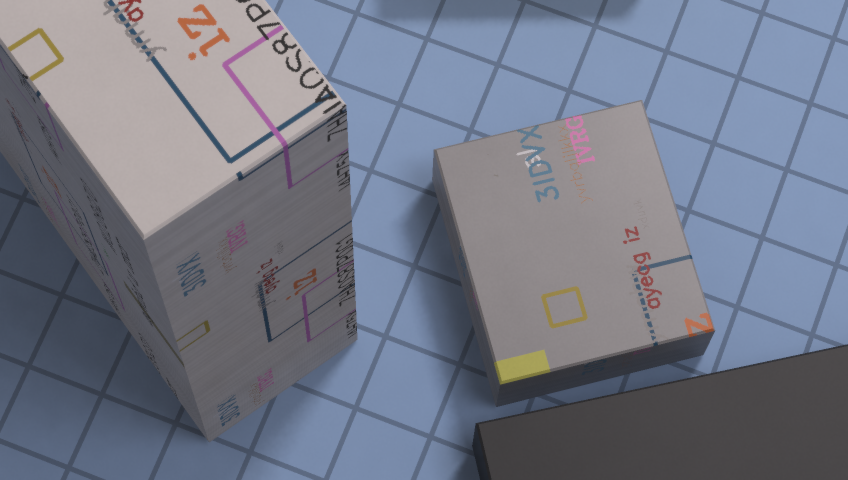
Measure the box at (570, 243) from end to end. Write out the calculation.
Physical size ≈ 8.8 cm
Edge pixels: (537, 125), (608, 378)
Size in pixels = sqrt((608 - 537)^2 + (378 - 125)^2) = 263 px
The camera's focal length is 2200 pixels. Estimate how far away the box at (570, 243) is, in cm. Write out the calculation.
Depth = focal length * physical size / size in pixels = 2200 * 8.8 / 263 = 73.6 cm
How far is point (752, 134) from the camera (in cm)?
77.7
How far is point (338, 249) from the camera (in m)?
0.649
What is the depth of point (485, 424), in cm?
70.7
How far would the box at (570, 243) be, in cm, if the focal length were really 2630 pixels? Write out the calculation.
Depth = focal length * physical size / size in pixels = 2630 * 8.8 / 263 = 88.0 cm
